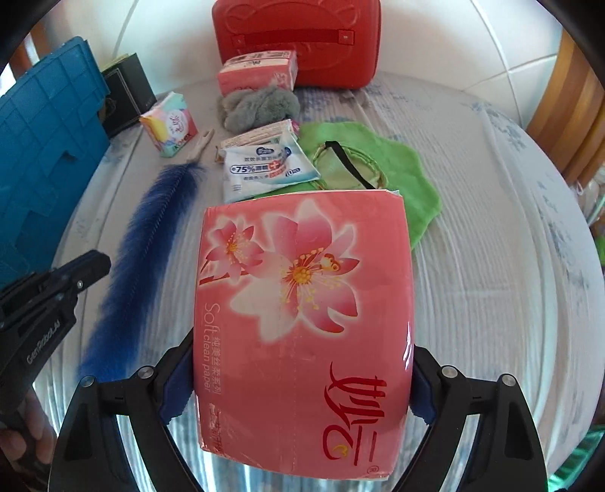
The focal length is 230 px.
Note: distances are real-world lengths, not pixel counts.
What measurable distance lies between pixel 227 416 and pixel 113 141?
0.61m

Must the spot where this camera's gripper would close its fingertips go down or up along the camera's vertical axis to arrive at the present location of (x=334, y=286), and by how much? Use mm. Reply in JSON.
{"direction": "up", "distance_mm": 27}

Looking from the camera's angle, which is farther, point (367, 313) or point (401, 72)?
point (401, 72)

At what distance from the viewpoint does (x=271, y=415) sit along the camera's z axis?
0.07 m

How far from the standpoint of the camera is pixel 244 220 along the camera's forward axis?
87mm

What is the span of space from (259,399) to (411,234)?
0.19 meters

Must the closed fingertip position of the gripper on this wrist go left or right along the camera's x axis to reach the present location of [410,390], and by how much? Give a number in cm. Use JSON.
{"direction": "right", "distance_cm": 4.3}

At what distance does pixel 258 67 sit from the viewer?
244 mm

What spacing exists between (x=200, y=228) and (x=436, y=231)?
251 mm

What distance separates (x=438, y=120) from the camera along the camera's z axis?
0.31 meters

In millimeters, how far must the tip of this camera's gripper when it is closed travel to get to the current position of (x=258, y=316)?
57

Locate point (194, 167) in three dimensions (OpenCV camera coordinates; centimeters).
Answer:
(-14.1, -12.3, 28.2)

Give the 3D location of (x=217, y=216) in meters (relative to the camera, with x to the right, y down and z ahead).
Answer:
(-0.032, -0.017, 0.090)

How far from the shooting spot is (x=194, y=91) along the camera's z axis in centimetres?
41.8

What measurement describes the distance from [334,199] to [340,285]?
0.03 meters

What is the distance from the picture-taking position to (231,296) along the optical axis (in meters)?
0.08

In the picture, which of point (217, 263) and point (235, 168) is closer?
point (217, 263)

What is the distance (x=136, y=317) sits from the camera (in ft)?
0.64

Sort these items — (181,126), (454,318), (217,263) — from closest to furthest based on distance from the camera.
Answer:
(217,263)
(454,318)
(181,126)

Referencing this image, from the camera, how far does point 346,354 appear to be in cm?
6.9

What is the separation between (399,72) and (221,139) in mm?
474

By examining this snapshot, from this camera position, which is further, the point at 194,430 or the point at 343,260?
the point at 194,430

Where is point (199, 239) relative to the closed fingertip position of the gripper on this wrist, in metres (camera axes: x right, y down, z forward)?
(-0.104, -0.055, 0.100)

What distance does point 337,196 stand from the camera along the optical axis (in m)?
0.08

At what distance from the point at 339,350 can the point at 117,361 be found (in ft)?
0.79

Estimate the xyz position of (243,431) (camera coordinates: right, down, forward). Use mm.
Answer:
(-19, 63, 66)

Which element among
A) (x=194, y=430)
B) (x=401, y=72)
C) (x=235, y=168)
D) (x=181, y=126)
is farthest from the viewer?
(x=401, y=72)
